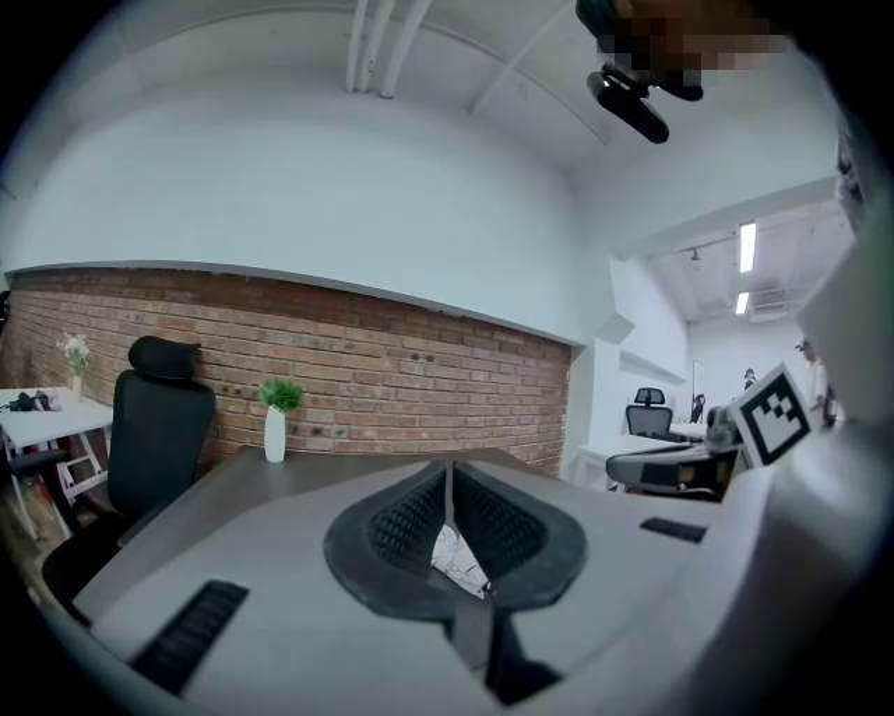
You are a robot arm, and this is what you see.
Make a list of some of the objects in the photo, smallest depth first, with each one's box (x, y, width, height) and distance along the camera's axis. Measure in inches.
- white vase: [264, 407, 21, 56]; 23.3 in
- green potted plant: [258, 379, 45, 84]; 23.9 in
- white table: [574, 435, 106, 54]; 40.8 in

